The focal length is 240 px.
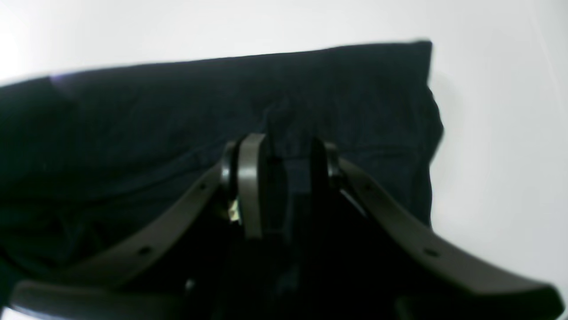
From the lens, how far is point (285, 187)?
0.152 m

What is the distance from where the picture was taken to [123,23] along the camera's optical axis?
0.554 feet

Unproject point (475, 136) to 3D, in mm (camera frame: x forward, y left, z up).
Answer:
(215, -169, 21)

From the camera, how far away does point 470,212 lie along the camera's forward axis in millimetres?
207

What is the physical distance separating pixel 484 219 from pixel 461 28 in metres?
0.174

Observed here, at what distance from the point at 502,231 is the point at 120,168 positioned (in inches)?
11.94

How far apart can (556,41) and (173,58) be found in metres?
0.366

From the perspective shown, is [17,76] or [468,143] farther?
[468,143]

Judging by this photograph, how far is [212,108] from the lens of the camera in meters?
0.158

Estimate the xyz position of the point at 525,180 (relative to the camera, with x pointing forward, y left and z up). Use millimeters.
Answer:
(220, -220, -18)

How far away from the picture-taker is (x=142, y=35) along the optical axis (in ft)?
0.559

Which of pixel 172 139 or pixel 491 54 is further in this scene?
pixel 491 54

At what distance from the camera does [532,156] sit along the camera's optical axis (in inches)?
8.79

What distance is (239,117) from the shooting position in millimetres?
158

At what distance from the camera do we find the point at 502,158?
0.218 metres

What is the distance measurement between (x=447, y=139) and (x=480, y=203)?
0.063 metres

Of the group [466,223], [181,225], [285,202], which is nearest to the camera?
[181,225]

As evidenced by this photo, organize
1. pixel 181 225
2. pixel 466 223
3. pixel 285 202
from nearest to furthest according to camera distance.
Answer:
pixel 181 225, pixel 285 202, pixel 466 223

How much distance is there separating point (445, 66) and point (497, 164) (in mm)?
100

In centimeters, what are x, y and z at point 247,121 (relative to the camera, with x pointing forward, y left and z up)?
(15.8, 2.4, 2.5)

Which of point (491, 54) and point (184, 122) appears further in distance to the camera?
point (491, 54)

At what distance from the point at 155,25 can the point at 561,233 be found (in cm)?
39.1

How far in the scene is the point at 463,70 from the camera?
21.8 centimetres
